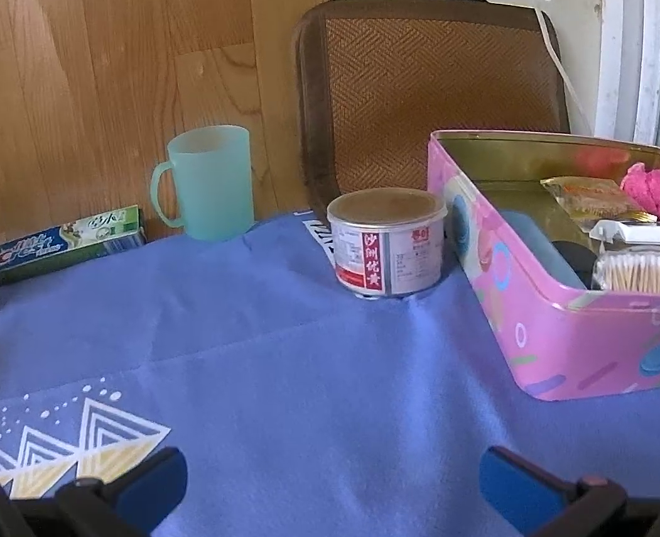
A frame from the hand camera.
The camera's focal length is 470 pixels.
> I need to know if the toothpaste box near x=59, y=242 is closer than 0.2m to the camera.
no
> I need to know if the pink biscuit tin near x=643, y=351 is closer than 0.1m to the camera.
no
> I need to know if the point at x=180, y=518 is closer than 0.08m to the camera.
no
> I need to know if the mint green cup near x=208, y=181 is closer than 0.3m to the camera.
no
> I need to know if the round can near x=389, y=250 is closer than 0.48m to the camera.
yes
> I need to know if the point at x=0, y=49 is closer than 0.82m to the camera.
yes
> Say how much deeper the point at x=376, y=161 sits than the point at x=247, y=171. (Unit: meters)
about 0.081m
